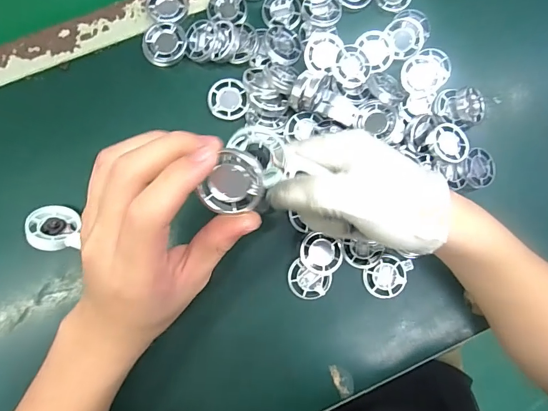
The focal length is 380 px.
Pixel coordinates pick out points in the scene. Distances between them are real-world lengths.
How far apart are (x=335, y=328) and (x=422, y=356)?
0.287 feet

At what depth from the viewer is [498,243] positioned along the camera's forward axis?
0.821 ft

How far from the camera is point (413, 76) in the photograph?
1.150 ft

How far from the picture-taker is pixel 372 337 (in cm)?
36.0

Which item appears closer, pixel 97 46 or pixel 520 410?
pixel 97 46

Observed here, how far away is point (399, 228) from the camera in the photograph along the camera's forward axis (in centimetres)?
22.5

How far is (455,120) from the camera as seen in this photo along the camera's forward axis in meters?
0.35

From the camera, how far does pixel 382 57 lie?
13.93 inches

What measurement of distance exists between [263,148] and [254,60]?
15.8cm

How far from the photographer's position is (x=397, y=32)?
0.35m

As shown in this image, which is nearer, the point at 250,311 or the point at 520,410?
the point at 250,311

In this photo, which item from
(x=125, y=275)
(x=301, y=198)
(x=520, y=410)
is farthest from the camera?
(x=520, y=410)

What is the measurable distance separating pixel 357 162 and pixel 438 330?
213mm

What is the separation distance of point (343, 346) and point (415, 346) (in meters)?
0.07

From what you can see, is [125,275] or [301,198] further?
[301,198]

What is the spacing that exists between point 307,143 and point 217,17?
0.20 meters

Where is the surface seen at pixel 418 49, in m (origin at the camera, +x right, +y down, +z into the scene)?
(0.142, -0.153, 0.351)

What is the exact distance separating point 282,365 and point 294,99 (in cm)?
24.6

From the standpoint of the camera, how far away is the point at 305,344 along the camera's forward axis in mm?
365

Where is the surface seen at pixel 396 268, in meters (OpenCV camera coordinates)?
(0.116, 0.058, 0.356)

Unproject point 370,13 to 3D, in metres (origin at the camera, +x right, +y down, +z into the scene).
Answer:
(0.100, -0.197, 0.369)

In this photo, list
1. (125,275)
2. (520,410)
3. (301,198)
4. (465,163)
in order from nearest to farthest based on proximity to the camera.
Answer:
1. (125,275)
2. (301,198)
3. (465,163)
4. (520,410)

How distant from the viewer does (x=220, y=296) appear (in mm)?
371
